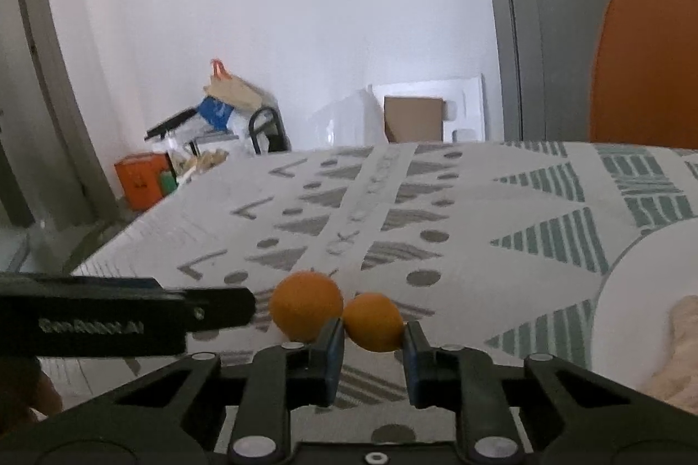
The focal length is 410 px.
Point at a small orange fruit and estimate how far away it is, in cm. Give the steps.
Location: (304, 299)
Edge pixels: (278, 328), (331, 279)
Span in the image = √((331 - 278)² + (328 - 279)²) = 72 px
Real span ≈ 3.7 cm
Distance from the camera = focal length × real span / span in the image = 410 × 3.7 / 72 = 21.1 cm
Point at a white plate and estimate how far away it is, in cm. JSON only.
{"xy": [635, 329], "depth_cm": 14.4}
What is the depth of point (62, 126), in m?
1.99
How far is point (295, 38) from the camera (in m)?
1.57
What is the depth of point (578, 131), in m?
1.40
